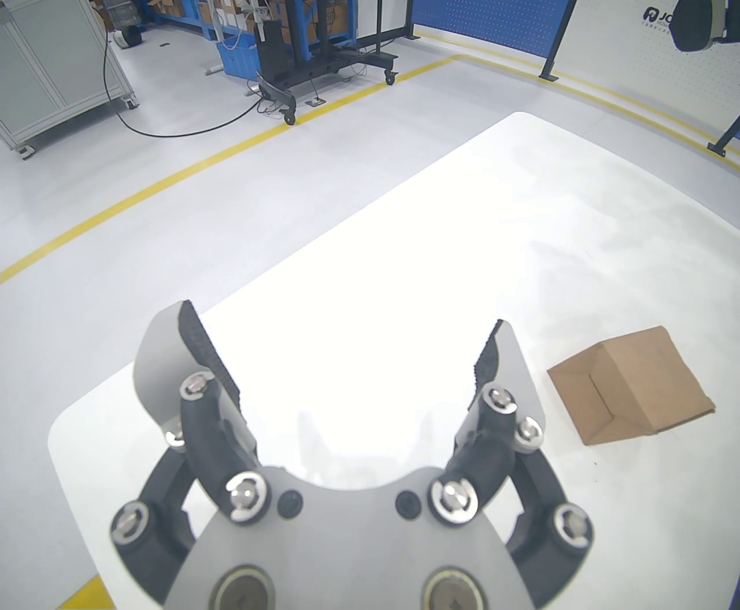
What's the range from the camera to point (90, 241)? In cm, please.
127.6 centimeters
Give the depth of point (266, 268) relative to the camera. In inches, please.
46.0 inches
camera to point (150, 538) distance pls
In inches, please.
2.3 inches
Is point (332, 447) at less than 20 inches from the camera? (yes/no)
yes
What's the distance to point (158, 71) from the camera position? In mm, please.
2511 millimeters
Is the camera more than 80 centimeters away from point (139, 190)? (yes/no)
yes
